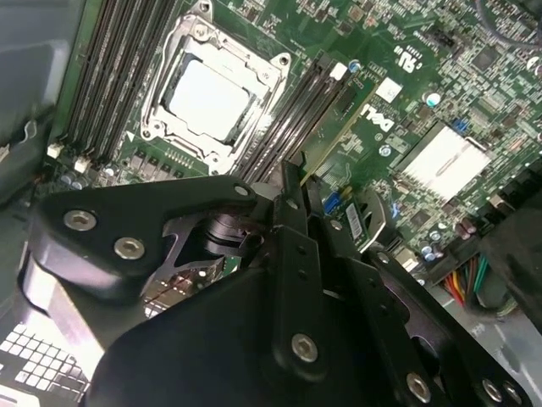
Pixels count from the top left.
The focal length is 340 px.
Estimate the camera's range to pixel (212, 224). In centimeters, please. Roughly 10.9 cm
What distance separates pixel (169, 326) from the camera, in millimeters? Roughly 63 mm
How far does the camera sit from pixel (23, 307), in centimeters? Roughly 7.7 cm
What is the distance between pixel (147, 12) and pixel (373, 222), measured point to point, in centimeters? Roughly 18.4 cm
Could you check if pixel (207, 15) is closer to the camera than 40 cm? Yes
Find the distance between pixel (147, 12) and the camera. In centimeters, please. Roughly 19.9 cm
